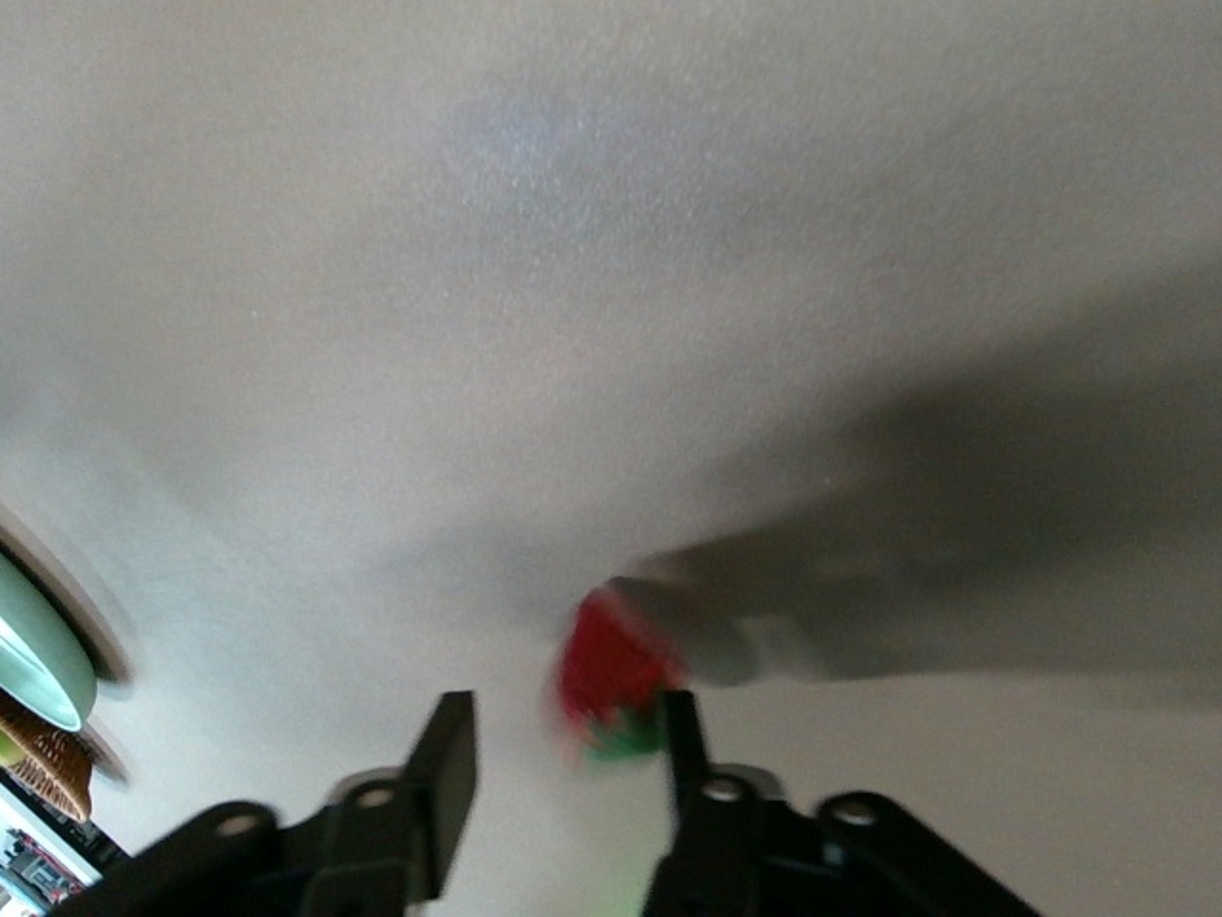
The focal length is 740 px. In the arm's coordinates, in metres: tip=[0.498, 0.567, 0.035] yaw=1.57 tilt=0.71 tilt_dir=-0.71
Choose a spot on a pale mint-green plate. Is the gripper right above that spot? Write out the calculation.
Pale mint-green plate: pixel (52, 679)
Going straight down, the gripper lands at: (577, 715)
Error right in the picture ≈ -0.371 m
Error up in the picture ≈ -0.215 m (measured in the arm's xy plane; from this camera angle, the point appears above the landing spot)
Picture right, in the arm's axes = (cos(yaw), sin(yaw)) = (cos(1.57), sin(1.57)) = (0.001, 1.000)
Picture up, in the arm's axes = (-sin(yaw), cos(yaw)) = (-1.000, 0.001)
Move = error right × picture right + error up × picture up = -0.371 × (0.001, 1.000) + (-0.215) × (-1.000, 0.001) = (0.215, -0.371) m
Target = tip + move = (0.498, 0.567) + (0.215, -0.371) = (0.713, 0.196) m
Distance to move = √(0.215² + (-0.371)²) = 0.429 m
Lined up (within 0.02 m)? 0.429 ≥ 0.02, so no
